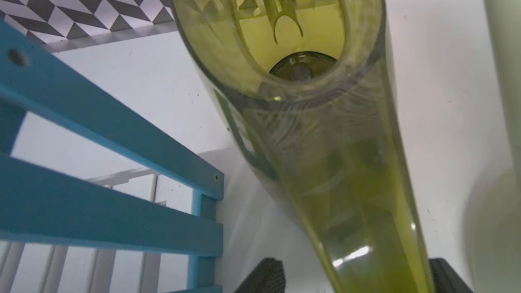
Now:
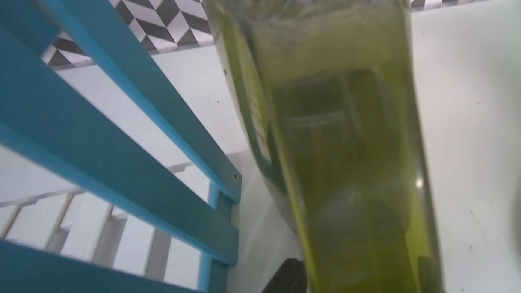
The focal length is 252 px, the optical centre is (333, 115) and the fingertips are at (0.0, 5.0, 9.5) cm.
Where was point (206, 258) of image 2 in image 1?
[194, 258]
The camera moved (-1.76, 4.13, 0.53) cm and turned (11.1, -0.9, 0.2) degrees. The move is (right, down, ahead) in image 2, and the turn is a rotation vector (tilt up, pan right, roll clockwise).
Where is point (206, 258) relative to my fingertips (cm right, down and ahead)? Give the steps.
Match in image 1: (194, 258)
Lens distortion: small
Without the rotation = (194, 258) rotated by (-11.1, 0.9, -0.2) degrees = (180, 330)
Disparity in y = 330 − 258 = 72 px
Pixels from centre = 330 − 115 = 215 px
Depth = (focal length × move down − pixels from centre × move ahead) ÷ disparity = (252 × 4.13 − 215 × 0.53) ÷ 72 = (1040.76 − 113.95) ÷ 72 = 926.81 ÷ 72 = 12.9 cm
Right of the camera ≈ -6.5 cm
Down from the camera ≈ 6.9 cm
From the fingertips = (right, down, depth) − fingertips = (-6.5, 6.9, 12.9) − (0.0, 5.0, 9.5) = (-6.5, 1.9, 3.4) cm
Between the fingers? no
